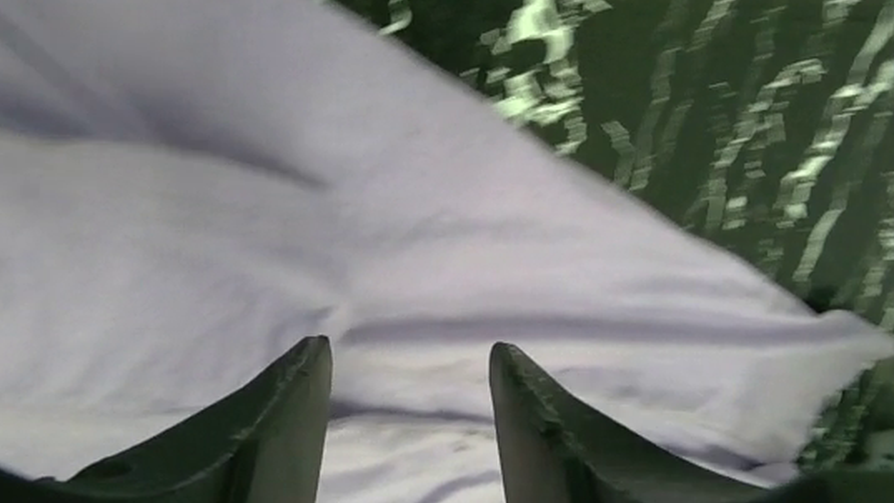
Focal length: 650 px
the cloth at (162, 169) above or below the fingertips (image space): Above.
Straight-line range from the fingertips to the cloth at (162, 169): 0.113 m.
